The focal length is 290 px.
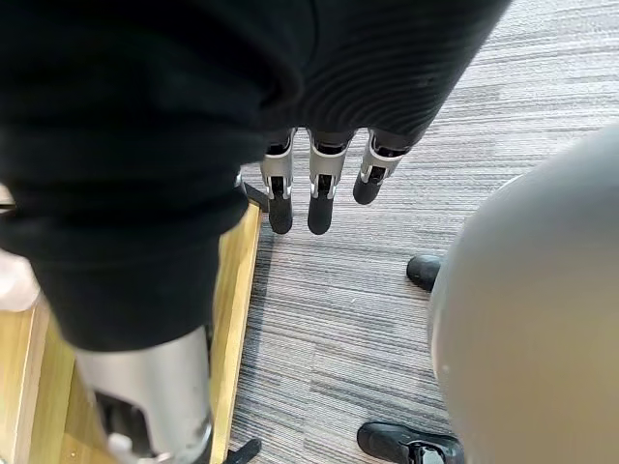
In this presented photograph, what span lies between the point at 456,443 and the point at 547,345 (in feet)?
1.764

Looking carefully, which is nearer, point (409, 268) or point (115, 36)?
point (115, 36)

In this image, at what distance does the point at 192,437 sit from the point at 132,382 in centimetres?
2.2

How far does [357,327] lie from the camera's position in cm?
59.6

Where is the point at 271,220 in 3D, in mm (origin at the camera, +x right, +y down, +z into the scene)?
(-16, -12, 158)

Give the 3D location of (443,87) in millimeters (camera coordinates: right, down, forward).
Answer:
(33, -36, 67)

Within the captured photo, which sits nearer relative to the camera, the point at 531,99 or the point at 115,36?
the point at 115,36

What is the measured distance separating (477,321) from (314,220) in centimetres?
9.5

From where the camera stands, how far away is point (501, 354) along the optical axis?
4.50 inches

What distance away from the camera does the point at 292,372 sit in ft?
2.108

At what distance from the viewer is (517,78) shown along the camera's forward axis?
52.1 cm

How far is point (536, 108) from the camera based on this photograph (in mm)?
505

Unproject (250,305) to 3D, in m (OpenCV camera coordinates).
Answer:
(-0.121, 0.152, 0.707)

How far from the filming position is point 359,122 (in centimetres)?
7.6

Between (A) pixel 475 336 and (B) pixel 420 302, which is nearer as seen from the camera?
(A) pixel 475 336

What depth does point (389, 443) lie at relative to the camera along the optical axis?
1.663 feet

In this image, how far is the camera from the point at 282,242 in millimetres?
691

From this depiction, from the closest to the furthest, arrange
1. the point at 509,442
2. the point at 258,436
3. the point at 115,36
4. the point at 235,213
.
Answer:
the point at 115,36, the point at 235,213, the point at 509,442, the point at 258,436

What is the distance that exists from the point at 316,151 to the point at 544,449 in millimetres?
139

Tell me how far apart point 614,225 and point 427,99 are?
8.5 centimetres

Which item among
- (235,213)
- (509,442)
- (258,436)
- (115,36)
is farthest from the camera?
(258,436)

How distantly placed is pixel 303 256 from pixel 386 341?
24.8 cm

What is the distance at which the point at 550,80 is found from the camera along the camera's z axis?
0.500 m
